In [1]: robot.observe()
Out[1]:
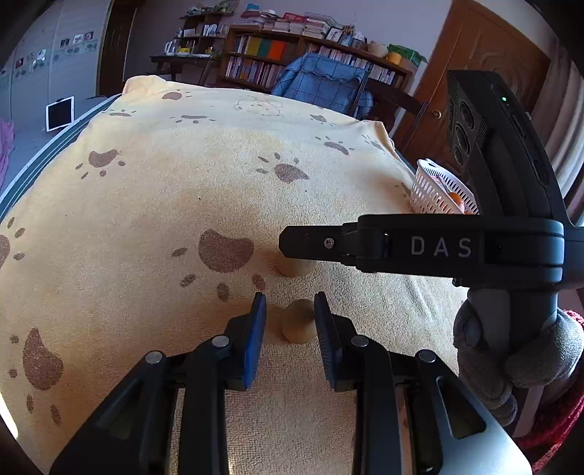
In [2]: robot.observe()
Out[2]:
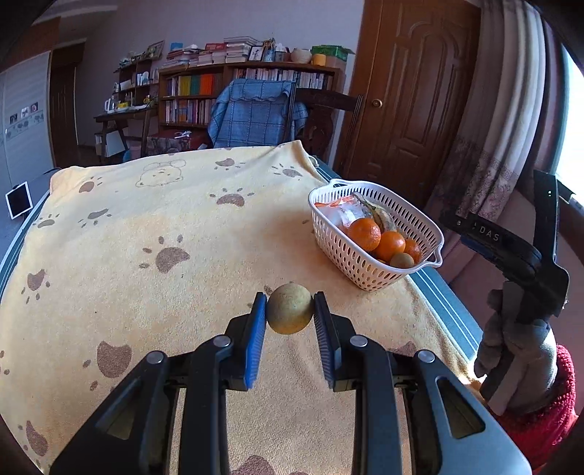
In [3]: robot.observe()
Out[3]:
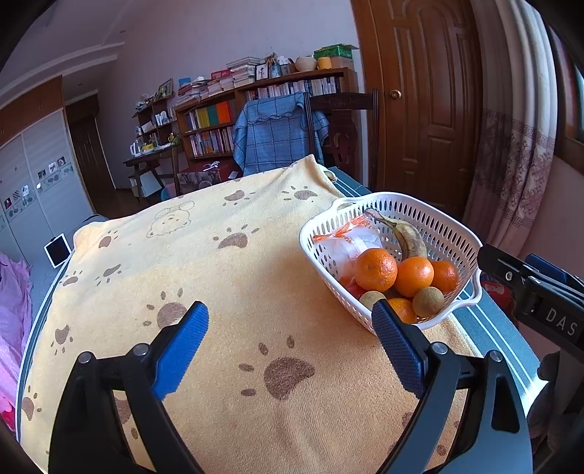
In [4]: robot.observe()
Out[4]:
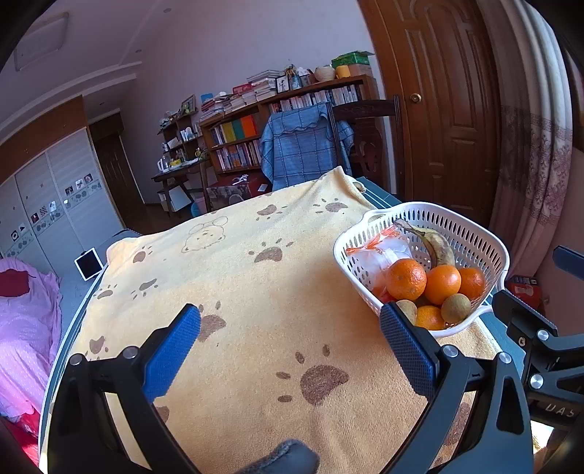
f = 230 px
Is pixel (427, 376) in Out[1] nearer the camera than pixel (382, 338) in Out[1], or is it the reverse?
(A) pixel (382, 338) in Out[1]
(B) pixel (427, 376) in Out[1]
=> B
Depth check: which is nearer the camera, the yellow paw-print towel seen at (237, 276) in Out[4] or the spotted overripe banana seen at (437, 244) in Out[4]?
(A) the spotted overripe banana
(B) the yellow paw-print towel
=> A
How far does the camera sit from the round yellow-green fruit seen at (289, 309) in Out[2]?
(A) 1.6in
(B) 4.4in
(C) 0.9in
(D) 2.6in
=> B
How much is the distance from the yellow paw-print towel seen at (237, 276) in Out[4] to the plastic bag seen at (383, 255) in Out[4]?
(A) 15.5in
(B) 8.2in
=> B
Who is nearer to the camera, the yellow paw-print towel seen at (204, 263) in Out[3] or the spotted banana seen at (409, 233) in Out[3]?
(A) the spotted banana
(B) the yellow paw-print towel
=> A
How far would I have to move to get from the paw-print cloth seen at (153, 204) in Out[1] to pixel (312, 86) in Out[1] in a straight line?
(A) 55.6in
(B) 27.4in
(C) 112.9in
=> A
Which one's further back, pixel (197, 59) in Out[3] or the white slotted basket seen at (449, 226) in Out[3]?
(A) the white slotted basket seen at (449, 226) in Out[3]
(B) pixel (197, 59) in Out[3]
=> B
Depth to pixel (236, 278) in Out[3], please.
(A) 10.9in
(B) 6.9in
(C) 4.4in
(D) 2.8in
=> A
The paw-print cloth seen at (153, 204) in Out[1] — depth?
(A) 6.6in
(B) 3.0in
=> A
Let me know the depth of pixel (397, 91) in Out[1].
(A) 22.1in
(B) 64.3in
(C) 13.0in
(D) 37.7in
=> D
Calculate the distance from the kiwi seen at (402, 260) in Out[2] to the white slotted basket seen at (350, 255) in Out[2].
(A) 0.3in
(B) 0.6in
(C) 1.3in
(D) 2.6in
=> D
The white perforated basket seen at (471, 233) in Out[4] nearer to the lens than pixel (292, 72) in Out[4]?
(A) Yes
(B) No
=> A
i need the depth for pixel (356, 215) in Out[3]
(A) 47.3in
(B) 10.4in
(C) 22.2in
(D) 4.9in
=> B
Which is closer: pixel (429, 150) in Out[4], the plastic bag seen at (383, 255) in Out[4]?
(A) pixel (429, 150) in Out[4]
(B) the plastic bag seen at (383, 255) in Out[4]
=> B
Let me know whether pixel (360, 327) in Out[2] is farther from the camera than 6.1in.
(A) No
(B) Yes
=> B
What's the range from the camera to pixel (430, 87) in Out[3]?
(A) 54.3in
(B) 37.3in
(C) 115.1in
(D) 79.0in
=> B
